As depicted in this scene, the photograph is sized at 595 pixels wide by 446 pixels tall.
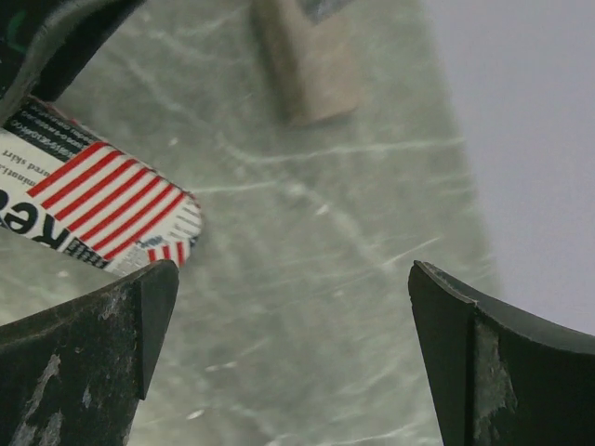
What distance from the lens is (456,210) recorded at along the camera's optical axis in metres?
0.498

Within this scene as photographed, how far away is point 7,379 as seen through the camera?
0.067 meters

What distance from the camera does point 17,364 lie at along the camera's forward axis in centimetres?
6.9

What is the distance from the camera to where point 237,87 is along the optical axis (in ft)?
1.023

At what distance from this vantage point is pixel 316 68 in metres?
0.318

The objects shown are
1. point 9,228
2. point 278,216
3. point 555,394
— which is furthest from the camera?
point 278,216

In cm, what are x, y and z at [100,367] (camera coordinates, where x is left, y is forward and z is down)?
(4.7, 9.7, 3.4)

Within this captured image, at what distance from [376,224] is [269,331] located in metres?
0.156

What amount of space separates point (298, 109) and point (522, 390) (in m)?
0.283

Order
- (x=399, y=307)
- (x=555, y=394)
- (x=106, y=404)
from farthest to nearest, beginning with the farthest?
(x=399, y=307) → (x=106, y=404) → (x=555, y=394)

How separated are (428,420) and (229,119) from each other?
1.260 ft

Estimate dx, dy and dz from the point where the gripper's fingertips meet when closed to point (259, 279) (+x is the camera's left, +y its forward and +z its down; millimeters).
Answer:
(28, 167, 26)

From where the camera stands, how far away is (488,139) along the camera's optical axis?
1.600ft

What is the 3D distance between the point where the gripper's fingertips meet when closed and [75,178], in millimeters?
127

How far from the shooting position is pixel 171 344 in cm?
27.2

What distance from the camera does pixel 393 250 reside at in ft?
1.374

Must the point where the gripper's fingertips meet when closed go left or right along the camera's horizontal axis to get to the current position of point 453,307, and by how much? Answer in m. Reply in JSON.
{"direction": "right", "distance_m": 0.042}

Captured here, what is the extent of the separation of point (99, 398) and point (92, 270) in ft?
0.549

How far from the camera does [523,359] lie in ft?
0.230

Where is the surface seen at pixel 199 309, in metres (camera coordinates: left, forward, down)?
(0.069, 0.285, 0.061)

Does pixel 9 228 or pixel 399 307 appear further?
pixel 399 307

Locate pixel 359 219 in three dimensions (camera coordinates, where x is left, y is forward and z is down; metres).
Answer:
(-0.060, 0.390, -0.003)

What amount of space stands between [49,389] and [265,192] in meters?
0.253

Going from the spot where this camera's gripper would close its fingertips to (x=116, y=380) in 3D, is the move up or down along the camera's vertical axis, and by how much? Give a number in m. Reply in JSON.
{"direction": "down", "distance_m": 0.023}

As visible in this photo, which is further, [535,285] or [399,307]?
[535,285]

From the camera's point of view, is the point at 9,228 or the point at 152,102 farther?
the point at 152,102

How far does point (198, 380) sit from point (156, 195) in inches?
5.44
